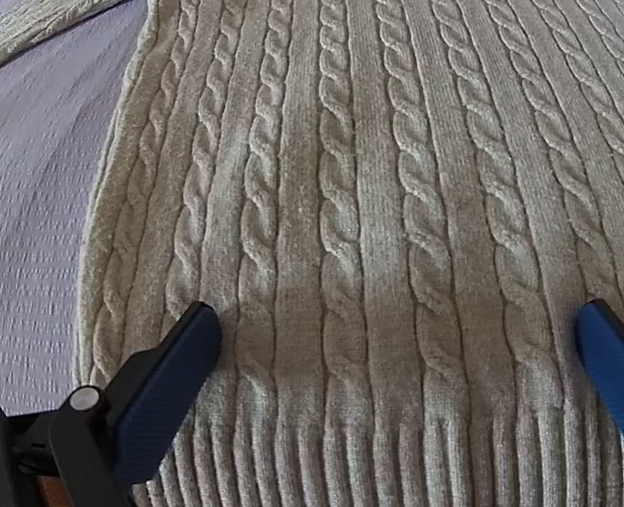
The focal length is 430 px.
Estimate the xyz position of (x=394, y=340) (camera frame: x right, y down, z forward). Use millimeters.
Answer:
(22, 24, 114)

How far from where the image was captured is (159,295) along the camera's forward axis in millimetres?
131

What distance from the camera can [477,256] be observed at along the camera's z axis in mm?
119

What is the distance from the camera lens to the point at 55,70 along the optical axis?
0.22 m

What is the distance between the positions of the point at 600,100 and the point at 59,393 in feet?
0.77

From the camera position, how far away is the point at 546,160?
0.418ft

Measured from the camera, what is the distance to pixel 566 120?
0.13 metres

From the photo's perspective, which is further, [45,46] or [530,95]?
[45,46]

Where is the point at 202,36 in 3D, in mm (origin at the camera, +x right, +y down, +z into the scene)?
(-58, -102, 185)

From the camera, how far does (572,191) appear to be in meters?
0.12

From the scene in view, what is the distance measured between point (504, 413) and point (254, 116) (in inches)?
5.24

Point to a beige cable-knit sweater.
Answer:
(422,125)

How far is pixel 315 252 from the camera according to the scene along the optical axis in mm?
129

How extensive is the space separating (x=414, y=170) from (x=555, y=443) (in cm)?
9.5

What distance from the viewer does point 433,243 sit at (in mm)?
123

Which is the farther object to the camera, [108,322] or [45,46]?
[45,46]

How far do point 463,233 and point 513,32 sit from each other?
10.9 centimetres

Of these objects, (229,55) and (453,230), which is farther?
(229,55)
